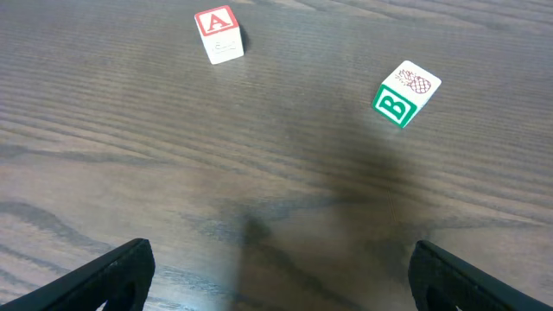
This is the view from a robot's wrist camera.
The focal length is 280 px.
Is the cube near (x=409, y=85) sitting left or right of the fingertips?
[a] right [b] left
a
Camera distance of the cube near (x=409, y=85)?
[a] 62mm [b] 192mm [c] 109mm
b
